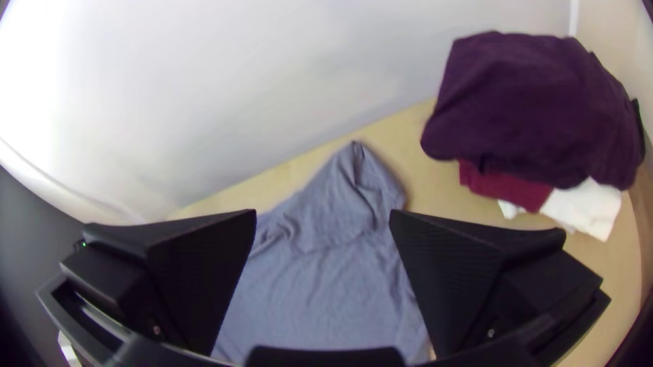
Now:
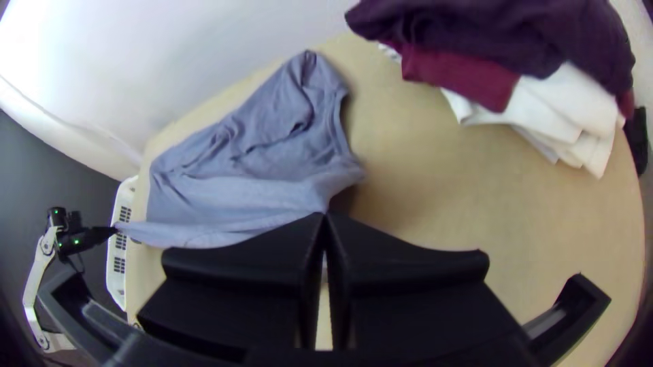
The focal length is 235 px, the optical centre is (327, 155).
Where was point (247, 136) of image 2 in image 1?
[305, 237]
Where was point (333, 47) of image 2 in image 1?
[376, 137]
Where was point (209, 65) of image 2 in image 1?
[233, 146]
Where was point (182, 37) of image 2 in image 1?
[202, 119]
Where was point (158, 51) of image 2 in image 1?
[175, 132]
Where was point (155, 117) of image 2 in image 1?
[173, 192]
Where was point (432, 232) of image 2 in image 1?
hidden
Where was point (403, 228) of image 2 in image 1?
hidden
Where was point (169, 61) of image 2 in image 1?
[188, 142]
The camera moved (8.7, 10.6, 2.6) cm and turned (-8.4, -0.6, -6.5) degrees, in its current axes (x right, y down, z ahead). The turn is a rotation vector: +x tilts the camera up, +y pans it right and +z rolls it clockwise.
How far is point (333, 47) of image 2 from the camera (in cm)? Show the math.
In image 1: (376, 137)
Lens distortion: too large to triangulate
Depth by eye ≈ 37.5 cm
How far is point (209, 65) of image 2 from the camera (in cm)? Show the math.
In image 1: (233, 146)
Lens distortion: too large to triangulate
Depth by eye ≈ 52.4 cm
